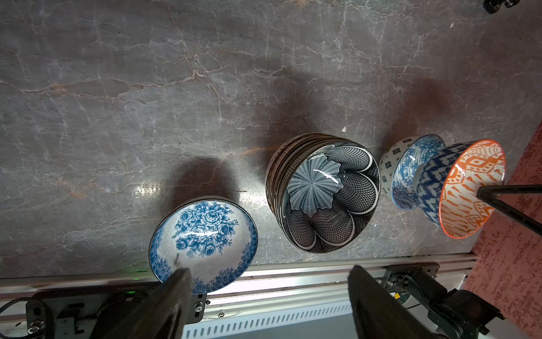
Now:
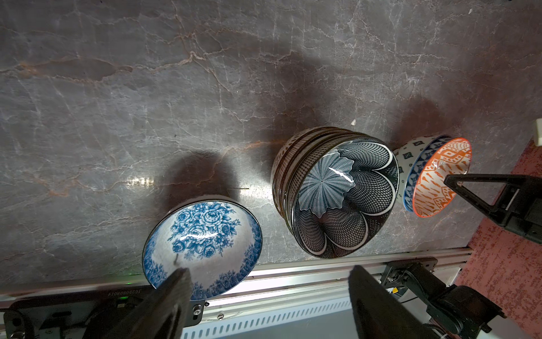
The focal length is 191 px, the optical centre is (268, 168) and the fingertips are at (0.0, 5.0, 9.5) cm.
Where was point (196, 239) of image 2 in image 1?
[198, 238]
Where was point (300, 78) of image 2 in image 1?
[292, 90]
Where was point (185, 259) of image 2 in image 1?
[187, 257]
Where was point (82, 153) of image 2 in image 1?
[99, 159]
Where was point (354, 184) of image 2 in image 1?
[342, 186]
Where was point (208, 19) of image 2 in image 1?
[208, 42]
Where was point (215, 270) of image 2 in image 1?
[215, 267]
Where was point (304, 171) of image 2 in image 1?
[290, 172]
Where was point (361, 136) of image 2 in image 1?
[341, 140]
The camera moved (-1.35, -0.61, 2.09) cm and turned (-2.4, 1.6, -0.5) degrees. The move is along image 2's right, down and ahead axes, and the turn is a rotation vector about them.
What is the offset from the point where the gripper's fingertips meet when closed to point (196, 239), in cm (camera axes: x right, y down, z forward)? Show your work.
Match in image 1: (198, 238)
Lens distortion: small
Without the rotation = (198, 238) rotated by (2.4, -1.6, 0.5) degrees = (192, 229)
Shift in y = 229 - 239 = -10 px
Pixels from centre = 229 - 168 = 61 px
Depth = (focal length · move down - pixels from centre · move ahead) / shift = (191 · (-0.61) - 61 · 2.09) / (-10) = (-116.51 - 127.49) / (-10) = -244 / (-10) = 24.4 cm
Right of the camera ≈ -9.2 cm
Down from the camera ≈ 8.6 cm
From the fingertips = (right, down, depth) - fingertips = (-9.2, 8.6, 24.4) - (0.0, 5.0, 9.5) = (-9.2, 3.6, 14.9) cm
Is that point where the fingertips would close? no
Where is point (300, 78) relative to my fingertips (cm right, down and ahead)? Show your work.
Match in image 1: (292, 90)
Lens distortion: small, but non-square pixels can throw off triangulation
Depth by eye ≈ 22.8 cm
Right of the camera ≈ 3.8 cm
Down from the camera ≈ -10.1 cm
From the fingertips = (right, down, depth) - fingertips = (3.8, -10.1, 22.8) - (0.0, 5.0, 9.5) = (3.8, -15.1, 13.3) cm
Is that point where the fingertips would close? no
